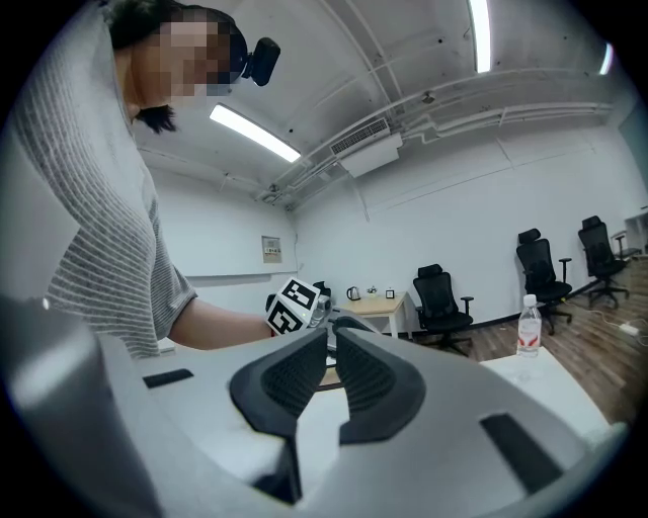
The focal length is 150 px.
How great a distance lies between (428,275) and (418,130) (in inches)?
78.63

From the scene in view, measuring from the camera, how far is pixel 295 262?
11.129 feet

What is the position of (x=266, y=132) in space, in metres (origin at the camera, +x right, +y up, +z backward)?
(-0.657, 1.385, -1.375)

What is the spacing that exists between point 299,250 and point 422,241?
2.48m

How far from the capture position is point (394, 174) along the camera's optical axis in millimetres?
2292

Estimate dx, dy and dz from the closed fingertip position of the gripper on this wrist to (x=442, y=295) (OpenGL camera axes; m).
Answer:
(1.468, -0.448, -1.501)

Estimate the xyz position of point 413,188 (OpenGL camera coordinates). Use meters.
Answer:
(1.387, 1.061, -2.115)

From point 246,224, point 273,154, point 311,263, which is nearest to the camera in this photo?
point 273,154

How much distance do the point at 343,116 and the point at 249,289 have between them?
3161 millimetres

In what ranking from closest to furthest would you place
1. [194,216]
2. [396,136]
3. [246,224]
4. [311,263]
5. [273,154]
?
[396,136]
[194,216]
[273,154]
[246,224]
[311,263]

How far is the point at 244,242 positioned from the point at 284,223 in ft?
3.60

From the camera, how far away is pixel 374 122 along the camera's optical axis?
1551mm

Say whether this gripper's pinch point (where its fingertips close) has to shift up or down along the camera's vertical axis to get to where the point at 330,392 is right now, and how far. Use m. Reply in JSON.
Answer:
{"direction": "down", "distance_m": 0.405}

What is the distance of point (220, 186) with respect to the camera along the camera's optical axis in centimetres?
227.2

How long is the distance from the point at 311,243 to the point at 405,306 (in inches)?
84.96

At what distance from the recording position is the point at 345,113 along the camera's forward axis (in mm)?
1765

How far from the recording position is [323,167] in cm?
246.9

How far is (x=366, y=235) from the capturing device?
8.391 ft

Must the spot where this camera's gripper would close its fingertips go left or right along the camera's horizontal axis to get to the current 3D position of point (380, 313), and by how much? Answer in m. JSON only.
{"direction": "right", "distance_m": 0.536}

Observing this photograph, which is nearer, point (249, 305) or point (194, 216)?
point (194, 216)

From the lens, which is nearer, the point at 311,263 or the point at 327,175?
the point at 327,175

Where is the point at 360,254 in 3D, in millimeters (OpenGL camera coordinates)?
(608, 23, -2599)

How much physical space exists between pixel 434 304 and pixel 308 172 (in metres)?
2.83

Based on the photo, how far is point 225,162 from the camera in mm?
1962

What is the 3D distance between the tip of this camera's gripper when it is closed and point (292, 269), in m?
3.26

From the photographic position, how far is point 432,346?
4.989ft

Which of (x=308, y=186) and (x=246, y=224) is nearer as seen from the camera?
(x=246, y=224)
